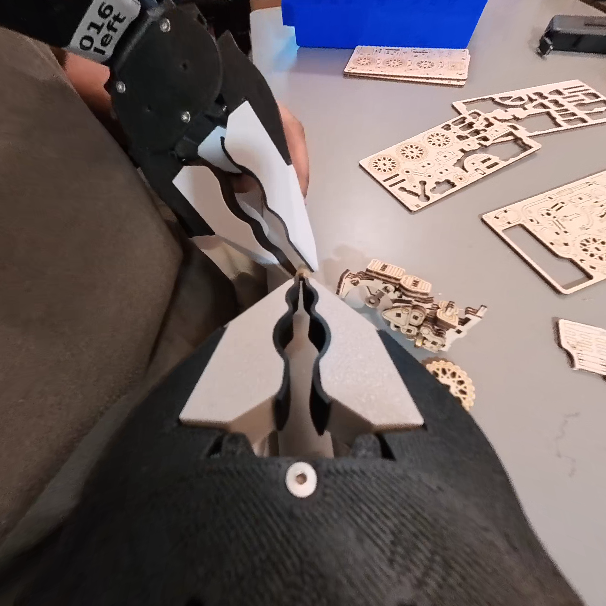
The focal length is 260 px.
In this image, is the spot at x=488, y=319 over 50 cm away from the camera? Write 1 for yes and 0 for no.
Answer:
0
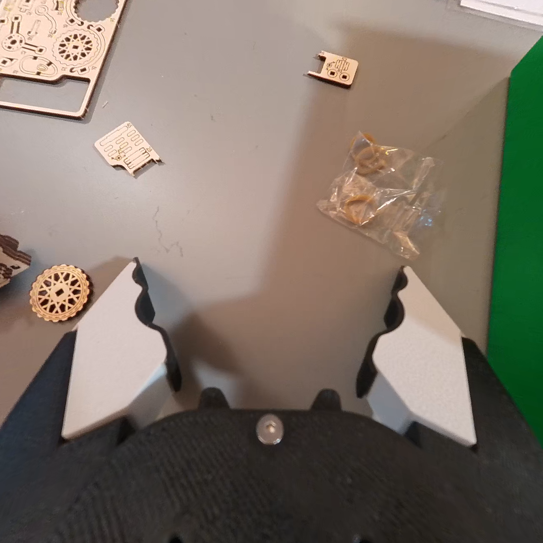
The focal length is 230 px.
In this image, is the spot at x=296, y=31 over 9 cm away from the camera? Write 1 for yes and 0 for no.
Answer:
1
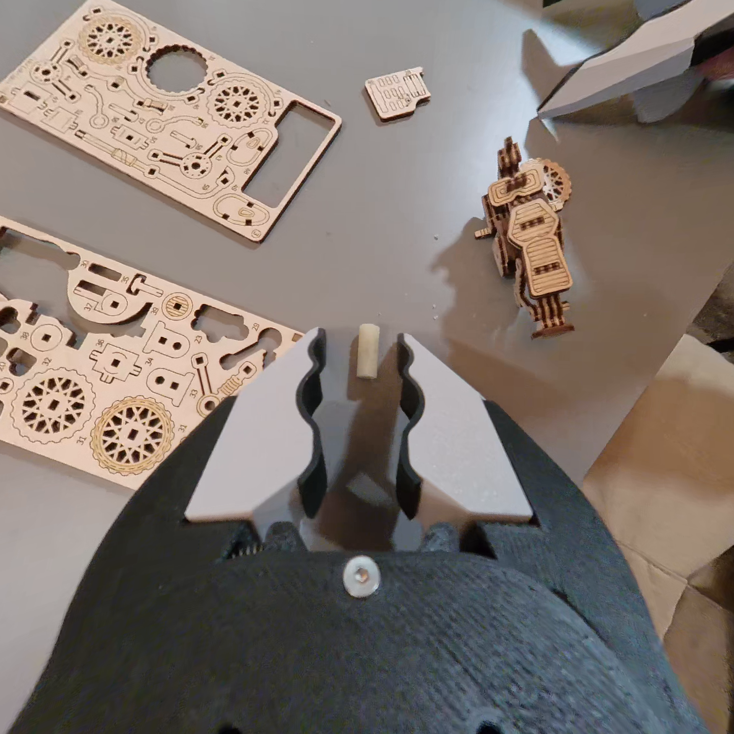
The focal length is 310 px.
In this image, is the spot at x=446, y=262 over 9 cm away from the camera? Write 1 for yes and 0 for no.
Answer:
1
